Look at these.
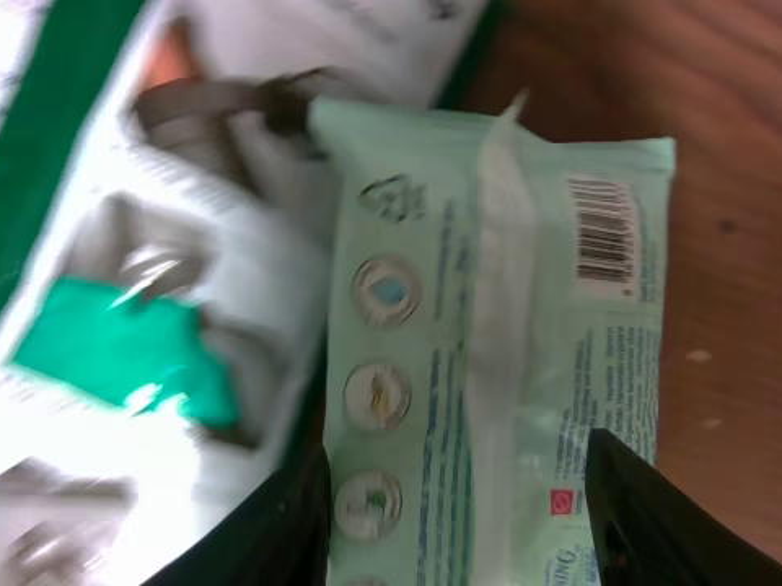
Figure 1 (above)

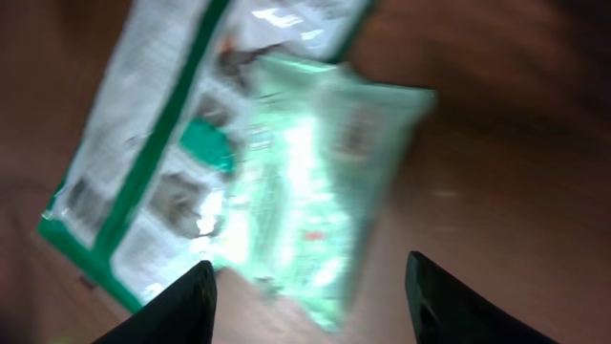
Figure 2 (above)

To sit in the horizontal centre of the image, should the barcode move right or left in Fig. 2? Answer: right
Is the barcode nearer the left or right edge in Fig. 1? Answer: right
